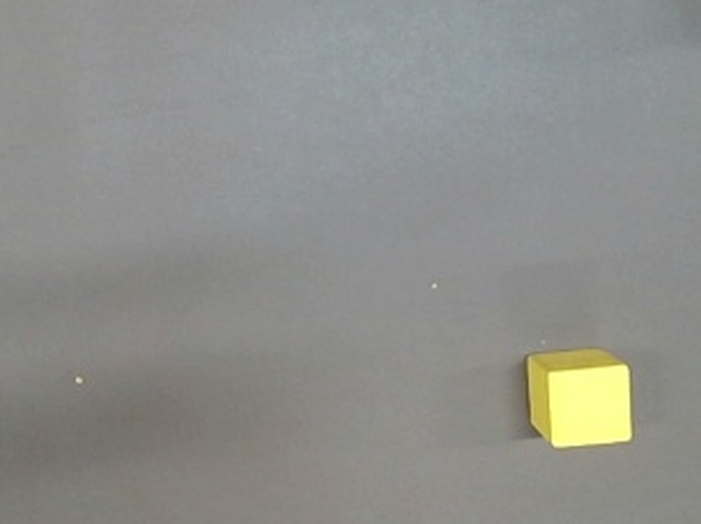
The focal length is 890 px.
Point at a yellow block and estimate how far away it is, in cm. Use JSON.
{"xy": [575, 387], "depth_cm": 55.0}
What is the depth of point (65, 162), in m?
0.58
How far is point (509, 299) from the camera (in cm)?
59.1
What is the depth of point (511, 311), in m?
0.59
